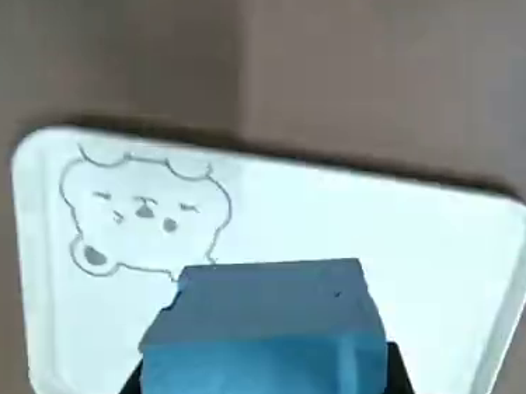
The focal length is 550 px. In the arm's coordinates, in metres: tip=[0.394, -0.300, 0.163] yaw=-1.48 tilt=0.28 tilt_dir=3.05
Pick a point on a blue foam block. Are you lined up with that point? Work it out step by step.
Blue foam block: pixel (264, 372)
Going straight down, the gripper lands at: (277, 360)
Gap right in the picture ≈ 0.001 m
Gap up in the picture ≈ 0.022 m (measured in the arm's xy plane; from this camera angle, the point appears below the landing spot)
Picture right, in the arm's axes = (cos(yaw), sin(yaw)) = (cos(-1.48), sin(-1.48)) = (0.091, -0.996)
Picture up, in the arm's axes = (-sin(yaw), cos(yaw)) = (0.996, 0.091)
Move = gap right * picture right + gap up * picture up = 0.001 * (0.091, -0.996) + 0.022 * (0.996, 0.091) = (0.022, 0.001) m
Goal = tip + move = (0.394, -0.300) + (0.022, 0.001) = (0.416, -0.299) m
Distance to move = sqrt(0.022^2 + 0.001^2) = 0.022 m
Lined up (within 0.02 m)? 0.022 >= 0.02, so no
